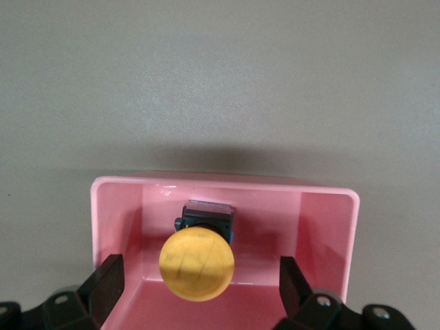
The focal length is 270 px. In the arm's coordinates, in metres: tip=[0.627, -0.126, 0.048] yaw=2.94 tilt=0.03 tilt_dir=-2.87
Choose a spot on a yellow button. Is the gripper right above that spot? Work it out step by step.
Yellow button: pixel (197, 265)
Spot straight below the gripper: (203, 263)
Offset right in the picture ~ -0.002 m
Offset up in the picture ~ 0.013 m
Picture right, in the arm's axes = (cos(yaw), sin(yaw)) = (cos(2.94), sin(2.94)) = (-0.980, 0.200)
Picture up, in the arm's axes = (-sin(yaw), cos(yaw)) = (-0.200, -0.980)
Move = offset right * picture right + offset up * picture up = -0.002 * (-0.980, 0.200) + 0.013 * (-0.200, -0.980) = (-0.001, -0.013) m
Target = tip + move = (0.627, -0.126) + (-0.001, -0.013) = (0.626, -0.139) m
Length of the move = sqrt((-0.001)**2 + (-0.013)**2) = 0.013 m
Lined up (within 0.02 m)? 0.013 < 0.02, so yes
